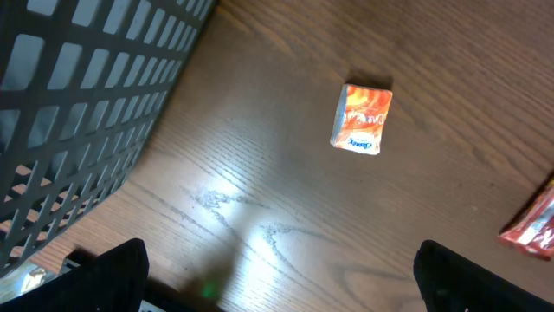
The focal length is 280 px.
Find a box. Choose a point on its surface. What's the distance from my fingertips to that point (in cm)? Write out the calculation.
Where the fingertips would meet: pixel (276, 256), depth ≈ 9.5 cm
Box: pixel (363, 119), depth ≈ 31.8 cm
Ahead = object depth - fingertip depth = 31.8 - 9.5 = 22.3 cm
Right of the fingertips ≈ 9.6 cm
Down from the fingertips ≈ -7.6 cm
Distance = sqrt(ahead^2 + right^2 + down^2) = sqrt(22.3^2 + 9.6^2 + (-7.6)^2) = 25.4 cm
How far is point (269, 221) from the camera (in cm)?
38.5
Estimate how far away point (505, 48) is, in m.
0.32
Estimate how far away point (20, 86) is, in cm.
12.1
